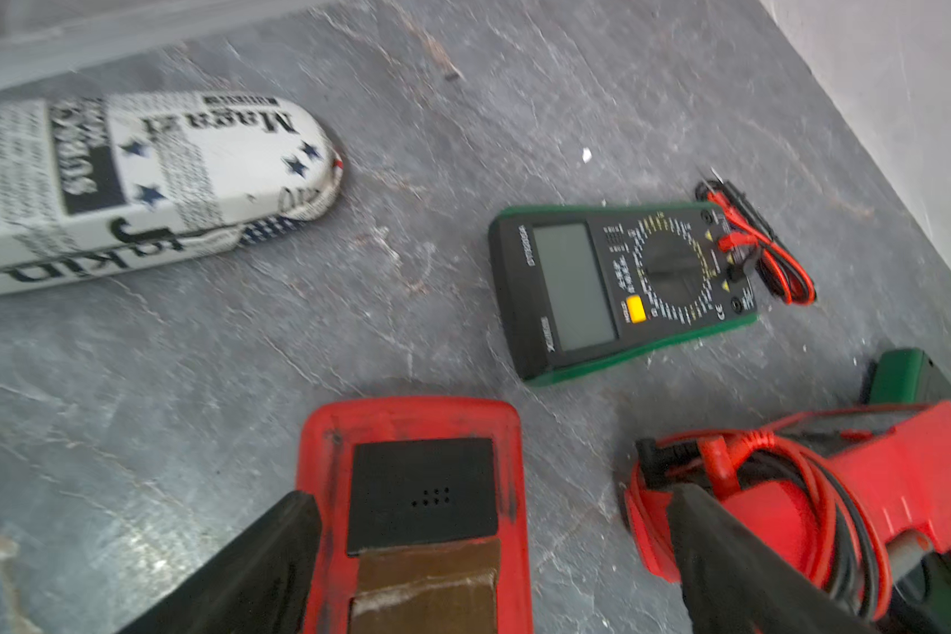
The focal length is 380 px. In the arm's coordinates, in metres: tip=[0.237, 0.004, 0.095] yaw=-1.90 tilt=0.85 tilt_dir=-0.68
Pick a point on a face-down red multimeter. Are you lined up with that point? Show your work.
Face-down red multimeter: pixel (416, 421)
Going straight down, the gripper lands at: (445, 487)
Gap right in the picture ≈ -0.012 m
Gap up in the picture ≈ 0.022 m
Picture right, in the arm's axes = (cos(yaw), sin(yaw)) = (cos(-1.90), sin(-1.90)) = (-0.323, -0.946)
Picture up, in the arm's axes = (-sin(yaw), cos(yaw)) = (0.946, -0.323)
Move = gap right × picture right + gap up × picture up = -0.012 × (-0.323, -0.946) + 0.022 × (0.946, -0.323) = (0.025, 0.004) m
Target = tip + move = (0.237, 0.004) + (0.025, 0.004) = (0.262, 0.008) m
Distance to move = √(0.025² + 0.004²) = 0.025 m
Lined up (within 0.02 m)? 0.025 ≥ 0.02, so no
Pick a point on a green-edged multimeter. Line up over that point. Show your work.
Green-edged multimeter: pixel (625, 288)
Going straight down, the gripper lands at: (445, 487)
Gap right in the picture ≈ 0.099 m
Gap up in the picture ≈ 0.088 m
Picture right, in the arm's axes = (cos(yaw), sin(yaw)) = (cos(-1.90), sin(-1.90)) = (-0.323, -0.946)
Picture up, in the arm's axes = (-sin(yaw), cos(yaw)) = (0.946, -0.323)
Move = gap right × picture right + gap up × picture up = 0.099 × (-0.323, -0.946) + 0.088 × (0.946, -0.323) = (0.051, -0.122) m
Target = tip + move = (0.237, 0.004) + (0.051, -0.122) = (0.288, -0.118) m
Distance to move = √(0.051² + (-0.122)²) = 0.132 m
Lined up to begin with (within 0.02 m)? 0.132 ≥ 0.02, so no
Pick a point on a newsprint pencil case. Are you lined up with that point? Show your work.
Newsprint pencil case: pixel (132, 172)
Going straight down, the gripper lands at: (445, 487)
Gap right in the picture ≈ -0.116 m
Gap up in the picture ≈ 0.100 m
Picture right, in the arm's axes = (cos(yaw), sin(yaw)) = (cos(-1.90), sin(-1.90)) = (-0.323, -0.946)
Picture up, in the arm's axes = (-sin(yaw), cos(yaw)) = (0.946, -0.323)
Move = gap right × picture right + gap up × picture up = -0.116 × (-0.323, -0.946) + 0.100 × (0.946, -0.323) = (0.132, 0.077) m
Target = tip + move = (0.237, 0.004) + (0.132, 0.077) = (0.369, 0.081) m
Distance to move = √(0.132² + 0.077²) = 0.153 m
Lined up (within 0.02 m)? 0.153 ≥ 0.02, so no
